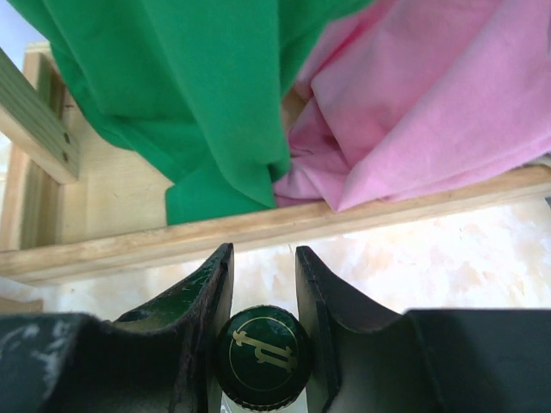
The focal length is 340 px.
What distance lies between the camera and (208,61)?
4.87 inches

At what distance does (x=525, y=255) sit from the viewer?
321mm

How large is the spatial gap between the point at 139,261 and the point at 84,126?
17.1 cm

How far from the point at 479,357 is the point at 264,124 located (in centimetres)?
13.6

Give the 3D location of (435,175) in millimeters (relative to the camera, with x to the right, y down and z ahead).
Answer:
(93, -19, 196)

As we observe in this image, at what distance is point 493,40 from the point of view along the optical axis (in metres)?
0.14

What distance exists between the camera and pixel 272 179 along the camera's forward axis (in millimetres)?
281

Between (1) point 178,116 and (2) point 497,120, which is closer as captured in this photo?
(2) point 497,120

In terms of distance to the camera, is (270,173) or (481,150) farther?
(270,173)

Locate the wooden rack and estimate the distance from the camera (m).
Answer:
(258,228), 0.262 m

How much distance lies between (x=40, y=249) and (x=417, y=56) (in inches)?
11.37

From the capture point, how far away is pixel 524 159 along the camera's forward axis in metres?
0.17

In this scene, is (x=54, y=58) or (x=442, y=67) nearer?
(x=442, y=67)

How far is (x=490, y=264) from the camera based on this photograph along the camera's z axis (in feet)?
1.03

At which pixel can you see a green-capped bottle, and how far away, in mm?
[263,357], 91 mm

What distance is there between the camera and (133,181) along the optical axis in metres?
0.33

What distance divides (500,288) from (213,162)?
0.29 m

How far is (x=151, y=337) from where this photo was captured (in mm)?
50

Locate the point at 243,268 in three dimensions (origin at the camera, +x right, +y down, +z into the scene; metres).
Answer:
(-0.029, 0.053, 0.300)
